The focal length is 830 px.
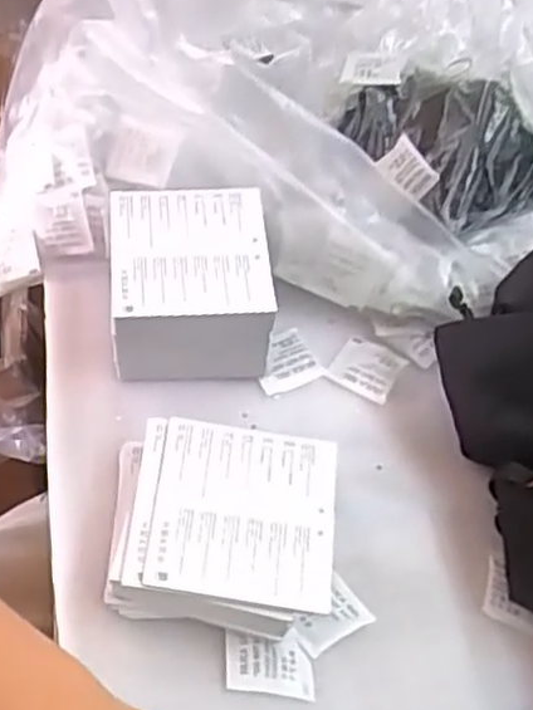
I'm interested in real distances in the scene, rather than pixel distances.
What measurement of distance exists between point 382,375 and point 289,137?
0.15m

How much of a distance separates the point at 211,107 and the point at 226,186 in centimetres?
4.6

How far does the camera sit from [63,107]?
550 millimetres

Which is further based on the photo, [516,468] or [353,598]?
[516,468]

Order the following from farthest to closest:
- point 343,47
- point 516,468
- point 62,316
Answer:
1. point 343,47
2. point 62,316
3. point 516,468

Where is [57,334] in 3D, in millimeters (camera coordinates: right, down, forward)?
(-132, -12, 515)

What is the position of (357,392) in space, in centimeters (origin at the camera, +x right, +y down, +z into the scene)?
(5.3, 2.5, 52.2)

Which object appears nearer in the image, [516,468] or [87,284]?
[516,468]

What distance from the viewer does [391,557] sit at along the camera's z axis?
1.489ft

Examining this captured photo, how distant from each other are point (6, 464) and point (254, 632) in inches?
13.44

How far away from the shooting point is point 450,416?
52.3 cm

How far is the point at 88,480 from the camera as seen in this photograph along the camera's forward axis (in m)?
0.46

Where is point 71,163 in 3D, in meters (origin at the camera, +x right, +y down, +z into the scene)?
(-0.125, -0.119, 0.532)

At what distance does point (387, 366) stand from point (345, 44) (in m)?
0.25

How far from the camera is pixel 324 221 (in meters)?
0.55

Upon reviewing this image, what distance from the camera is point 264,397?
0.51m

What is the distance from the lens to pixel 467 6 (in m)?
0.68

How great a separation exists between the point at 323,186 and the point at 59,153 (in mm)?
168

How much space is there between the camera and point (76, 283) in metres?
0.54

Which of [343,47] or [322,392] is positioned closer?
[322,392]

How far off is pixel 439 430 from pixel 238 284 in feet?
0.49

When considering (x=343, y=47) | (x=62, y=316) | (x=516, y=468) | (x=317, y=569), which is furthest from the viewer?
(x=343, y=47)

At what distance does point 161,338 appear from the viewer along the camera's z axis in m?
0.47
